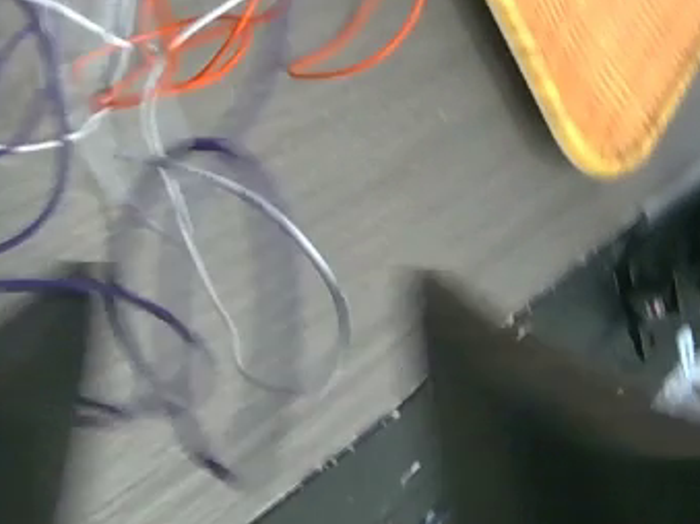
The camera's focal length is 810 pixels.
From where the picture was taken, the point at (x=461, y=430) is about 12.4 centimeters away.
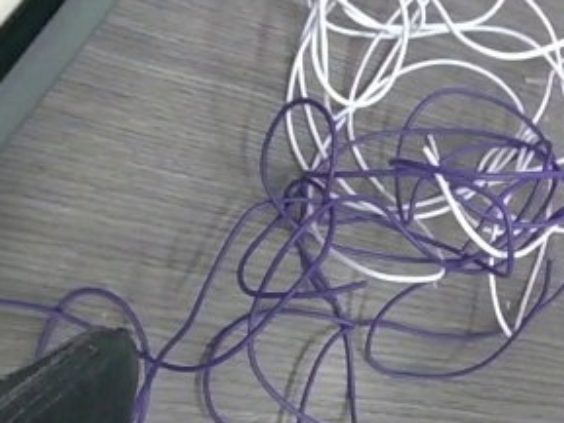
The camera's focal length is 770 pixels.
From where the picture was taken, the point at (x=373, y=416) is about 27.2 centimeters away.
